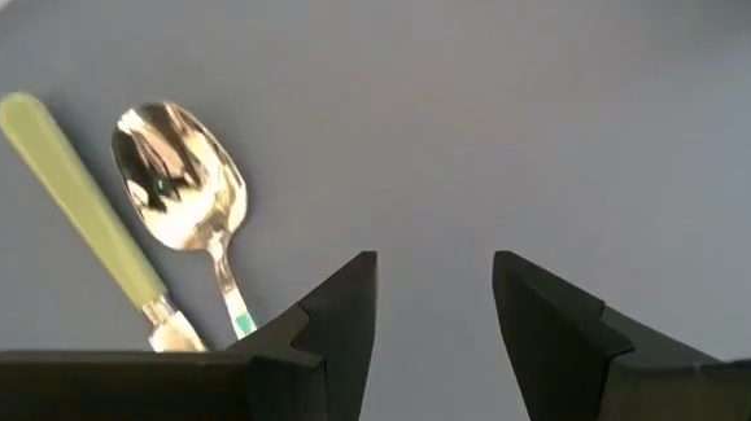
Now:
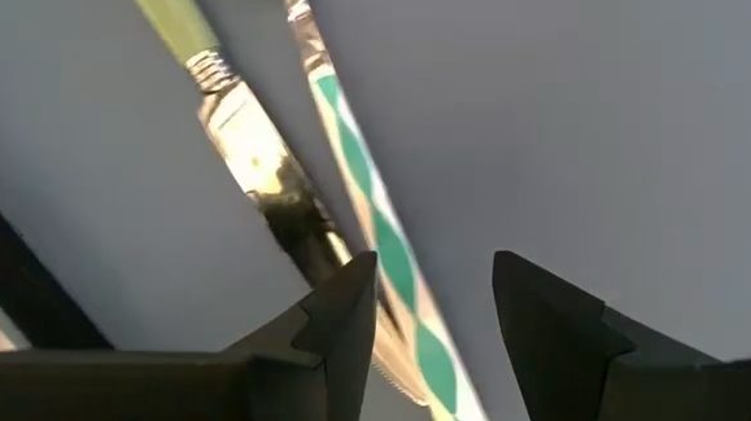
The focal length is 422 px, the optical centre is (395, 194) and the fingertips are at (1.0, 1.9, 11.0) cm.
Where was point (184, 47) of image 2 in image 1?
[141, 297]
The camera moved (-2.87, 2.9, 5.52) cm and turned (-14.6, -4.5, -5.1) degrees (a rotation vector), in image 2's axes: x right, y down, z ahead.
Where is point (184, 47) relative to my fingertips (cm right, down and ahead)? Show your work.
Match in image 1: (141, 297)
Lens distortion: small
With the camera's turn undone = (141, 297) rotated by (14.6, 4.5, 5.1) degrees = (186, 166)
Shift in y = 166 − 47 = 119 px
Pixels from centre = 166 − 194 = -28 px
Depth = (focal length × move down − pixels from centre × move ahead) / shift = (422 × 2.9 − (-28) × 5.52) / 119 = (1223.8 − (-154.56)) / 119 = 1378.36 / 119 = 11.6 cm
Right of the camera = (x − centre x) × depth / focal length = (184 − 395) × 11.6 / 422 = -5.8 cm
Down from the camera = (y − centre y) × depth / focal length = (47 − 194) × 11.6 / 422 = -4.0 cm
Offset = (right, down, depth) − fingertips = (-5.8, -4.0, 11.6) − (1.0, 1.9, 11.0) = (-6.8, -5.9, 0.6) cm
Is that point where the fingertips would close? no
